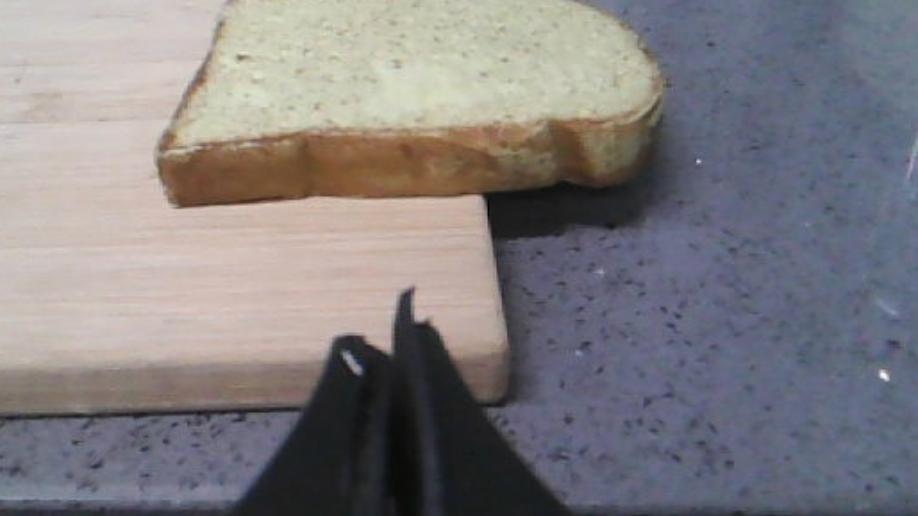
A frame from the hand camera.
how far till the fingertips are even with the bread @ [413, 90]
15.0 cm in the pointing direction.
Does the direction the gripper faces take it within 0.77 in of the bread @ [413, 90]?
Yep
